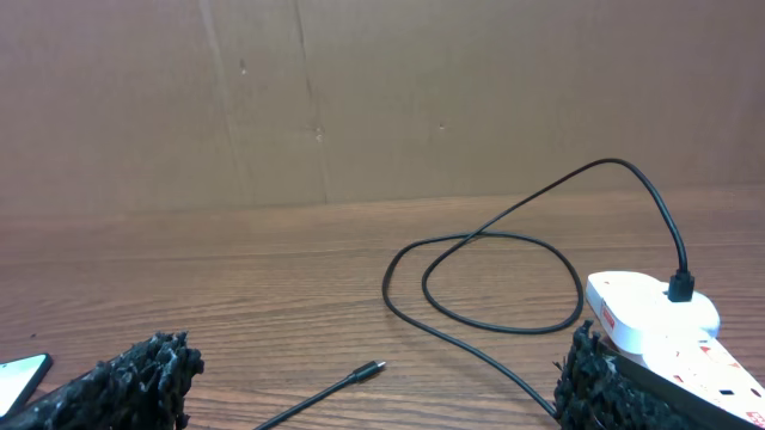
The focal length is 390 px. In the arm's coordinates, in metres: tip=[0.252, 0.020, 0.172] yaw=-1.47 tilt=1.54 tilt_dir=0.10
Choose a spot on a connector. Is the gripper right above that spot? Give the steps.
Connector: pixel (681, 281)
Going straight down, the gripper lands: below the picture
Error right in the picture ≈ 0.210 m
Error up in the picture ≈ 0.162 m
Picture right, in the arm's axes = (cos(yaw), sin(yaw)) = (cos(-1.47), sin(-1.47)) = (0.101, -0.995)
Picture up, in the arm's axes = (-sin(yaw), cos(yaw)) = (0.995, 0.101)
Move = error right × picture right + error up × picture up = 0.210 × (0.101, -0.995) + 0.162 × (0.995, 0.101) = (0.182, -0.193) m
New position = tip + move = (0.252, 0.020) + (0.182, -0.193) = (0.434, -0.173) m
Distance to move = √(0.182² + (-0.193)²) = 0.265 m
Lined up (within 0.02 m)? 0.265 ≥ 0.02, so no
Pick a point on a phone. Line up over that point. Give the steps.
Phone: pixel (22, 372)
Going straight down, the gripper lands: below the picture
Error right in the picture ≈ -0.348 m
Error up in the picture ≈ 0.181 m
Picture right, in the arm's axes = (cos(yaw), sin(yaw)) = (cos(-1.47), sin(-1.47)) = (0.101, -0.995)
Picture up, in the arm's axes = (-sin(yaw), cos(yaw)) = (0.995, 0.101)
Move = error right × picture right + error up × picture up = -0.348 × (0.101, -0.995) + 0.181 × (0.995, 0.101) = (0.145, 0.365) m
New position = tip + move = (0.252, 0.020) + (0.145, 0.365) = (0.397, 0.385) m
Distance to move = √(0.145² + 0.365²) = 0.393 m
Lined up before moving (within 0.02 m)? 0.393 ≥ 0.02, so no
